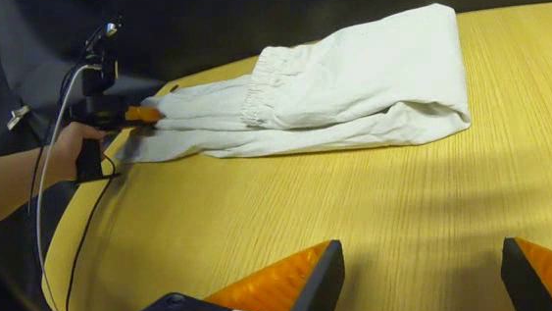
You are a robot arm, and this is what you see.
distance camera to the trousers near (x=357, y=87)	11.2 inches.
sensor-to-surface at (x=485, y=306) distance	5.3 inches.
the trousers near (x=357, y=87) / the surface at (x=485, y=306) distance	9.3 inches.
